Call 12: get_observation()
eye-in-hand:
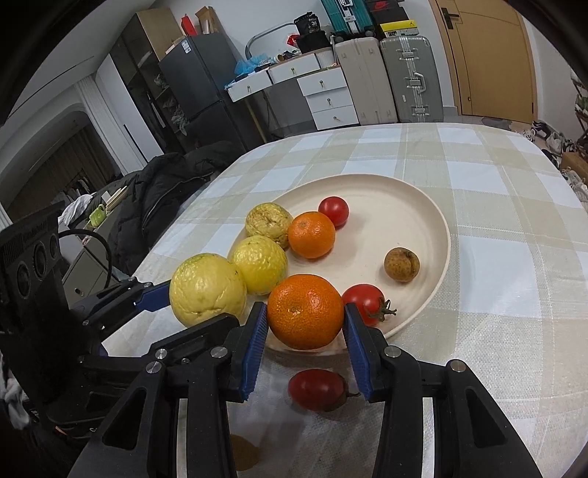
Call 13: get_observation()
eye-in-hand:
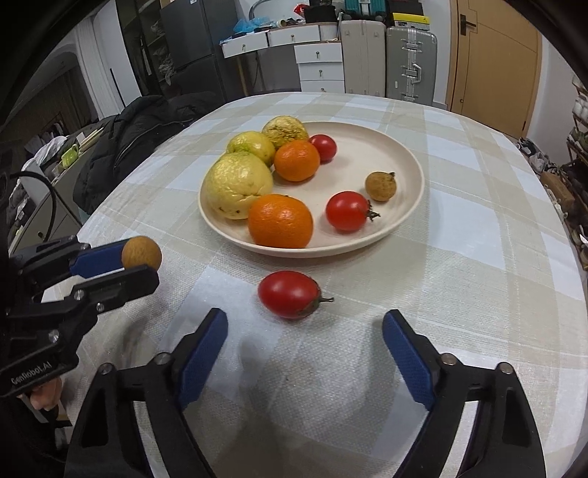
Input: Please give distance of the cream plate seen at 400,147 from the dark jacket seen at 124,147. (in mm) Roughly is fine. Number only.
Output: 802
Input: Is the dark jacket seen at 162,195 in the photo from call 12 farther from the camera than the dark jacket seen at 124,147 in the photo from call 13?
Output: Yes.
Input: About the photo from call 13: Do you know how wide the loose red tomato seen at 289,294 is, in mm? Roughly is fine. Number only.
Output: 31
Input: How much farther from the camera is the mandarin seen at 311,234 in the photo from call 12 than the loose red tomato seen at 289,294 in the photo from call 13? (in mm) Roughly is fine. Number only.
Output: 67
